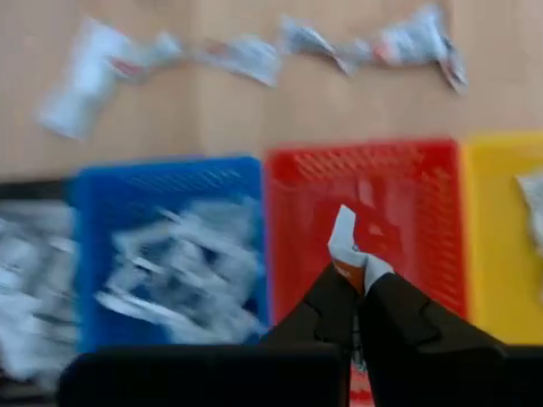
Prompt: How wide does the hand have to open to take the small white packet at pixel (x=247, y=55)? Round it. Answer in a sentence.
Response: The width of the small white packet at pixel (x=247, y=55) is 1 inch.

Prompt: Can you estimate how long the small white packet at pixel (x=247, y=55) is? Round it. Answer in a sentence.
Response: Taking its longest dimension, the small white packet at pixel (x=247, y=55) measures about 2 inches.

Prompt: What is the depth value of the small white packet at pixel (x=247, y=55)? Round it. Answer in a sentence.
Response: The distance between the lens and the small white packet at pixel (x=247, y=55) is 11 inches.

